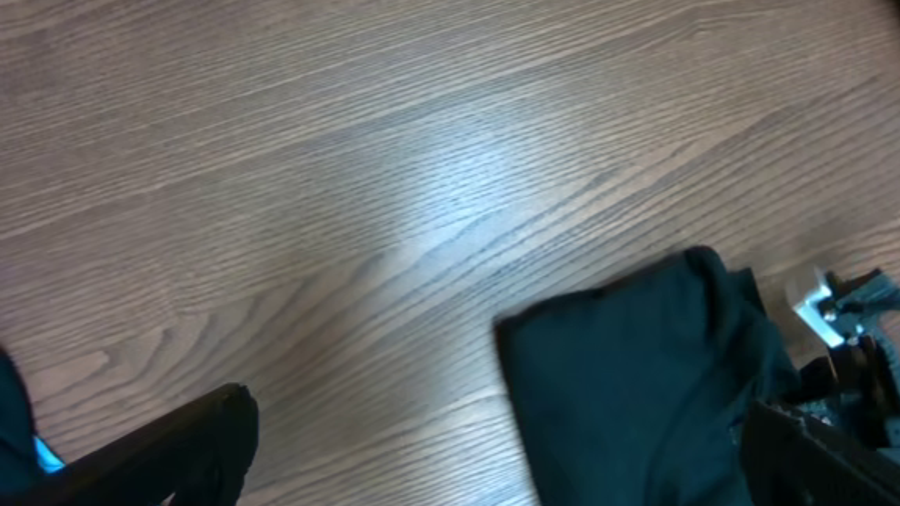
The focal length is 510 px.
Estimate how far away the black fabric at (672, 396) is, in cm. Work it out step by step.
Actual size ≈ 21.8 cm
Edge pixels: (525, 445), (788, 358)
Apparent size = √((788 − 525)² + (445 − 358)²) = 277 px
Distance = focal length × actual size ÷ apparent size = 510 × 21.8 ÷ 277 = 40.1 cm
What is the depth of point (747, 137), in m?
0.419
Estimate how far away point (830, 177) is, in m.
0.432
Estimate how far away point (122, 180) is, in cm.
33.4
